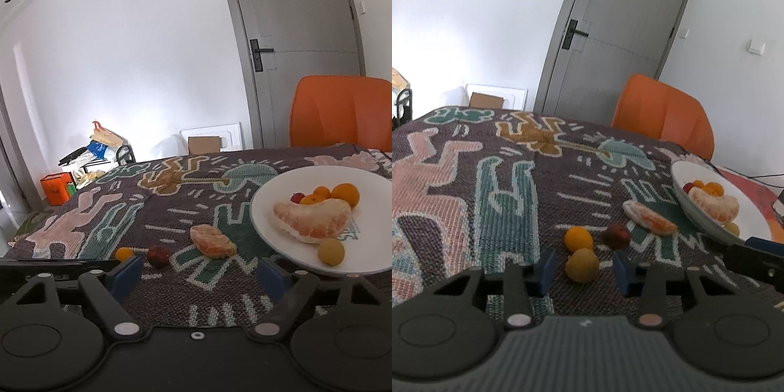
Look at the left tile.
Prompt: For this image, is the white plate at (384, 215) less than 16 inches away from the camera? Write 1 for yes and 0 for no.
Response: 1

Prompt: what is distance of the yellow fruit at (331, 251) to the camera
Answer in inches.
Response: 7.6 inches

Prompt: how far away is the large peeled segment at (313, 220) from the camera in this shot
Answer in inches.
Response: 8.7 inches

